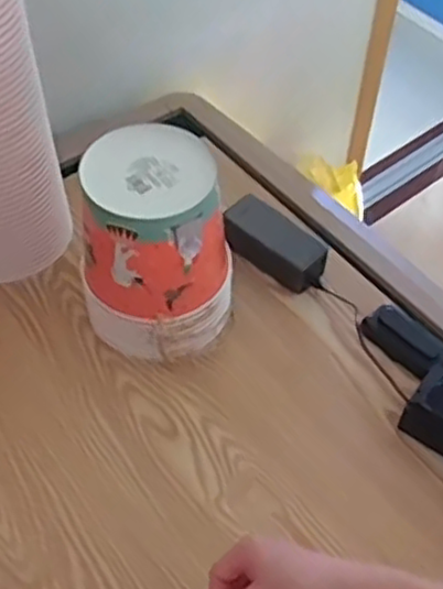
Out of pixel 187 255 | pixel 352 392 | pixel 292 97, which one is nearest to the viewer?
pixel 187 255

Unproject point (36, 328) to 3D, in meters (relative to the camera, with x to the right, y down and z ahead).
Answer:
(-0.209, 0.042, 0.859)

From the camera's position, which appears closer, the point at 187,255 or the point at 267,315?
the point at 187,255

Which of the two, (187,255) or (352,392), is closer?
(187,255)

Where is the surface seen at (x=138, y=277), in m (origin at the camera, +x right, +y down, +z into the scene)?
(-0.081, -0.014, 0.742)

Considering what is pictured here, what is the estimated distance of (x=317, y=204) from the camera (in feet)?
3.277

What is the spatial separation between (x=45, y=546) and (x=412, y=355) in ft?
1.431

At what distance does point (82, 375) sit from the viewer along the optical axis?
81.8 centimetres

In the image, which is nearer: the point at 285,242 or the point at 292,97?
the point at 285,242

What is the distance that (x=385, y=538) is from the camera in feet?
2.312

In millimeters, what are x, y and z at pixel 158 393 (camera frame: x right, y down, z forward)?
(-68, 109, 803)

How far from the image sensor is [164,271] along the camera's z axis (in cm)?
74.3

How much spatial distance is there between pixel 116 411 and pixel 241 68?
0.964 metres

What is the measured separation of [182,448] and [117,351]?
0.143 metres

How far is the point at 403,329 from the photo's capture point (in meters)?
0.837

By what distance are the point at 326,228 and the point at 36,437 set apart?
451 mm

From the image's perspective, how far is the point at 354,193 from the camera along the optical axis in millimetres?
1367

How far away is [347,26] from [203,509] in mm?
1113

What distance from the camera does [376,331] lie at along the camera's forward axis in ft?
2.758

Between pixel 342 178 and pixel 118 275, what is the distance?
76.0 cm

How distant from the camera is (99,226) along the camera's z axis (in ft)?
2.340

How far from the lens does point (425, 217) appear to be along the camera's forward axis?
2.207 m

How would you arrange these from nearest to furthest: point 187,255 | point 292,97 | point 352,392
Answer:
point 187,255 → point 352,392 → point 292,97
